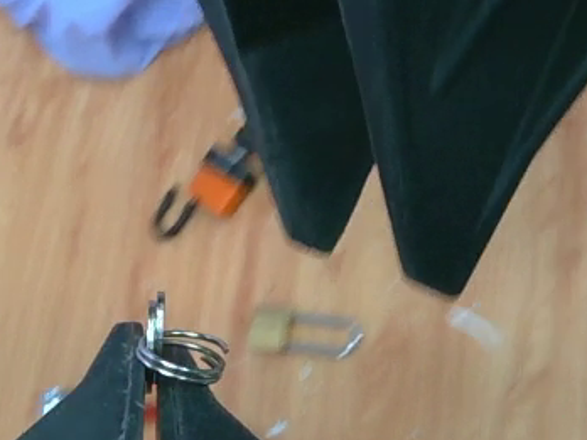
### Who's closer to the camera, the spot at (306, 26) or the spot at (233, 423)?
the spot at (233, 423)

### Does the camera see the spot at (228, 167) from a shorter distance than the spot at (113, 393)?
no

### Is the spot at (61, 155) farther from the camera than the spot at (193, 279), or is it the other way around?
the spot at (61, 155)

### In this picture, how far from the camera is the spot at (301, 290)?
50.6 cm

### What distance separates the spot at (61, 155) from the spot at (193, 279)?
20.8 cm

